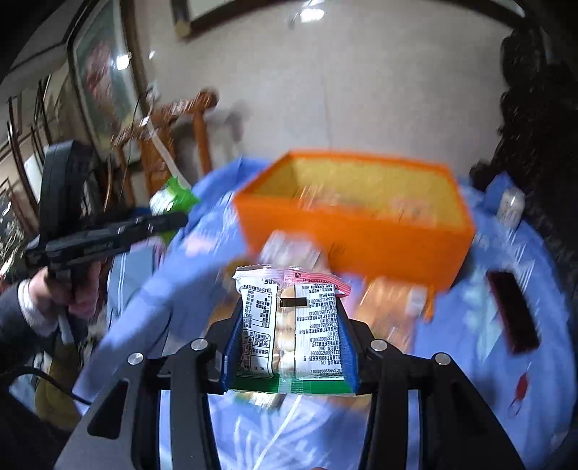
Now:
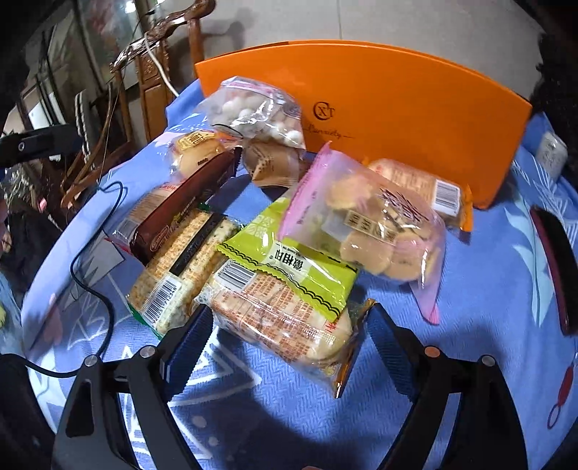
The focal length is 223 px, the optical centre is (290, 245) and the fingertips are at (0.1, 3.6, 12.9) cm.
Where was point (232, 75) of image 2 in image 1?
[273, 226]
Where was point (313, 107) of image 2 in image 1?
[332, 245]
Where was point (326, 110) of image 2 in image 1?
[342, 247]
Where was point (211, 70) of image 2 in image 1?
[250, 213]
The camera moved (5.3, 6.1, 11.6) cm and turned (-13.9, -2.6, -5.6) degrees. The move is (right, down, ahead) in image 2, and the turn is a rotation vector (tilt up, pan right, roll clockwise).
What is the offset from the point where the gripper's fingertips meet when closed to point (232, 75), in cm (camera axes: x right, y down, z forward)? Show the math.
Match in image 1: (273, 226)
Lens distortion: too large to triangulate
Depth ≈ 17.7 cm
Right of the camera ≈ -6.1 cm
Down from the camera ≈ -17.9 cm
Offset = (right, down, depth) − fingertips = (-6.1, -17.9, 17.7) − (0.1, 3.6, 12.9) = (-6.2, -21.5, 4.8) cm
Between the fingers? no
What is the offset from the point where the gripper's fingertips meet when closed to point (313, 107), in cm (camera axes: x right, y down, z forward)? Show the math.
Match in image 1: (332, 245)
Lens distortion: too large to triangulate
Depth ≈ 17.4 cm
Right of the camera ≈ 2.0 cm
Down from the camera ≈ -12.6 cm
Offset = (right, down, depth) − fingertips = (2.0, -12.6, 17.4) − (0.1, 3.6, 12.9) = (1.9, -16.2, 4.5) cm
Between the fingers? no
